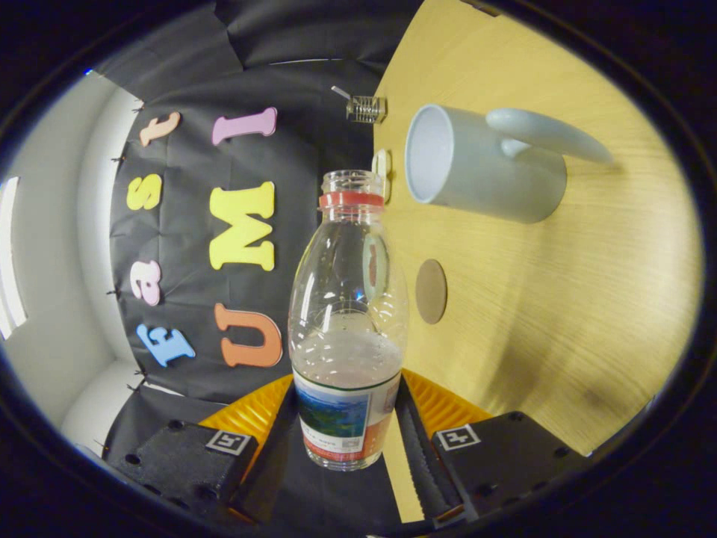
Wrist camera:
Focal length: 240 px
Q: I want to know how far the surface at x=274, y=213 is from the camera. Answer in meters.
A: 0.813 metres
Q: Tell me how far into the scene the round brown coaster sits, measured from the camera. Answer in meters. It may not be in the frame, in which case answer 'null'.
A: 0.351 metres
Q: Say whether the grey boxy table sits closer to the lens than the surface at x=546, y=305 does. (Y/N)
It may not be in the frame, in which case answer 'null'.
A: null
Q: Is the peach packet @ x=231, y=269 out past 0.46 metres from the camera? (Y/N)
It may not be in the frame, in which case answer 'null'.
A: null
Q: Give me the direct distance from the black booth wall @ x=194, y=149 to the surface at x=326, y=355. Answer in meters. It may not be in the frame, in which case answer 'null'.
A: 1.109 metres
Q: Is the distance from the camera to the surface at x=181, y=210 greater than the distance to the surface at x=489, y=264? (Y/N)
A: Y
